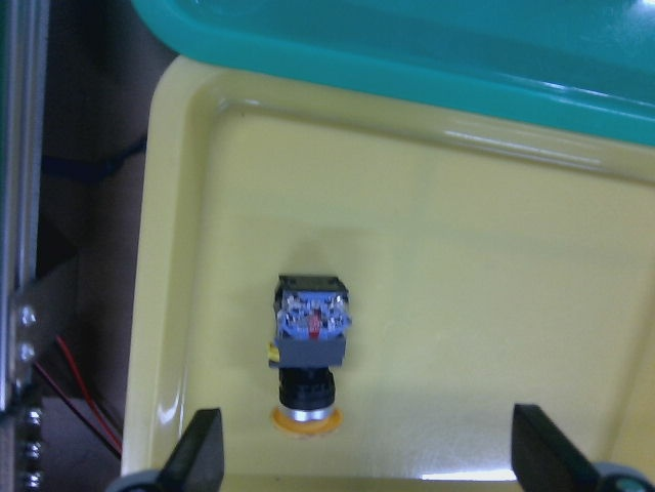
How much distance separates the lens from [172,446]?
0.252 meters

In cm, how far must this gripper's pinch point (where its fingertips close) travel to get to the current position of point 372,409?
12.6

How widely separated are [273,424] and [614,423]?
22.5cm

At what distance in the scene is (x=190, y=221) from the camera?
22.3cm

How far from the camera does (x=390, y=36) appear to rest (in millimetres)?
234

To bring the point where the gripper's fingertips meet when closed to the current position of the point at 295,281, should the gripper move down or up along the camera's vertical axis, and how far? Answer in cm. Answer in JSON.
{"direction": "up", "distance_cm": 4.0}

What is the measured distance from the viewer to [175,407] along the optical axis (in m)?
0.247

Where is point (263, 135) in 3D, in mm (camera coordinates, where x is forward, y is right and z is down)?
(233, -35, -53)

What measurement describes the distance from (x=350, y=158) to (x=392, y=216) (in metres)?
0.039

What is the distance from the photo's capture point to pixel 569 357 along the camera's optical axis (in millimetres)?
294

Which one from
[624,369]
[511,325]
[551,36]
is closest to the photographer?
[551,36]

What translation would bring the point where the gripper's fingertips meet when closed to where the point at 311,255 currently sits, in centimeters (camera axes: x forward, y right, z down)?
(9.2, -2.3, -5.3)

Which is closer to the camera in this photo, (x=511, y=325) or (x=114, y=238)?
(x=114, y=238)

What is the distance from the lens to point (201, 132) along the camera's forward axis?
213 millimetres

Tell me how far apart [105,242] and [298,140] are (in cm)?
11.0

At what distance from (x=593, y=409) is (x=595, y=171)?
15.5 cm

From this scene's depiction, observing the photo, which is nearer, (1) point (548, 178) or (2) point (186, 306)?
(2) point (186, 306)

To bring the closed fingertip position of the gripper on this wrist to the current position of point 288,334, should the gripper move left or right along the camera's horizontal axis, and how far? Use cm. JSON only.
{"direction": "left", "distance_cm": 3.4}

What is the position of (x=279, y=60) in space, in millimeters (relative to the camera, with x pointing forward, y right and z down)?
(207, -24, -80)

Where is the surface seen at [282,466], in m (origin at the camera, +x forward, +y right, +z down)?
(0.277, -0.030, 0.131)

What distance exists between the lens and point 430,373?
0.280 m

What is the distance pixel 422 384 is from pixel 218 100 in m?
0.194

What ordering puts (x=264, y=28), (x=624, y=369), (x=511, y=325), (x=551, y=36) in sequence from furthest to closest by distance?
(x=624, y=369) > (x=511, y=325) > (x=551, y=36) > (x=264, y=28)

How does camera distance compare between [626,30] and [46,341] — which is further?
[626,30]

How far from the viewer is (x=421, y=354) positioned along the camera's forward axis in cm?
27.6

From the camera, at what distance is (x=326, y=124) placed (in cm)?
23.5

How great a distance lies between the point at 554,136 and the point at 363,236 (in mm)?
108
